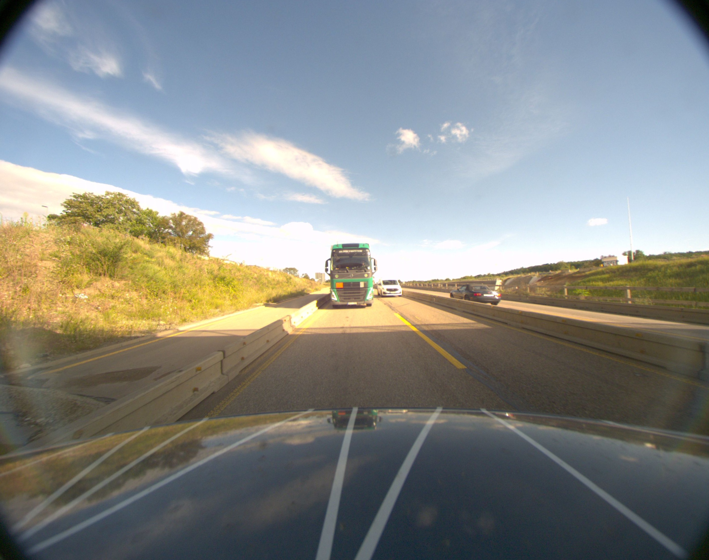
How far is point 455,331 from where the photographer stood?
297 inches

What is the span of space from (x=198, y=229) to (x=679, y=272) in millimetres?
84840

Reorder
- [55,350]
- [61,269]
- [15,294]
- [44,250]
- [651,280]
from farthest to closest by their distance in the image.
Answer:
1. [651,280]
2. [44,250]
3. [61,269]
4. [15,294]
5. [55,350]

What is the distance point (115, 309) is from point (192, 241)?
54.0m

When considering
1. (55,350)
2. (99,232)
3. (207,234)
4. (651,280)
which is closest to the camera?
(55,350)

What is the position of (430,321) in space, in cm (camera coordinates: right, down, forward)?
(281, 148, 940)

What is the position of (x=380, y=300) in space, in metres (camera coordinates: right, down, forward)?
(1.94, 1.40, 19.88)

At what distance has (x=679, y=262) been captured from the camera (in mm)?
39264

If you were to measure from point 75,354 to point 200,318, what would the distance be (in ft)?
18.3

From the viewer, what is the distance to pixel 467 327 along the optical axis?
819 cm

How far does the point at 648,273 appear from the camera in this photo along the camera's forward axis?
41217mm

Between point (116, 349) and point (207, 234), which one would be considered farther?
point (207, 234)

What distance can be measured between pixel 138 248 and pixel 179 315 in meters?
8.68

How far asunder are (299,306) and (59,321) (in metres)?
10.9

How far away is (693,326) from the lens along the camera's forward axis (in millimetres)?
8767

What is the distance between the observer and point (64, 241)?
12832mm

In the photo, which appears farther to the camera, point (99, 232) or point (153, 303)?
point (99, 232)

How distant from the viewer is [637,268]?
4518 cm

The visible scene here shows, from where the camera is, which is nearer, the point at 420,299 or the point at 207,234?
the point at 420,299

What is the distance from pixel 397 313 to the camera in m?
12.0

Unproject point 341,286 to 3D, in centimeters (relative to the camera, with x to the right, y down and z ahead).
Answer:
(-80, 20, 1359)

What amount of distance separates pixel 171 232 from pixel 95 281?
173 ft

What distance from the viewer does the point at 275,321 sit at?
36.2 ft
